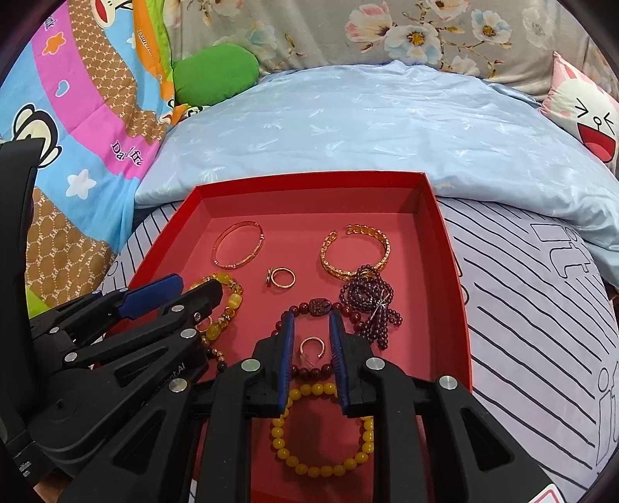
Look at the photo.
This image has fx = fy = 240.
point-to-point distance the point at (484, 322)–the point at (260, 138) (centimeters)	35.9
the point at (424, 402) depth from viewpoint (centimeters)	6.0
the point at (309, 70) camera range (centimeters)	70.9
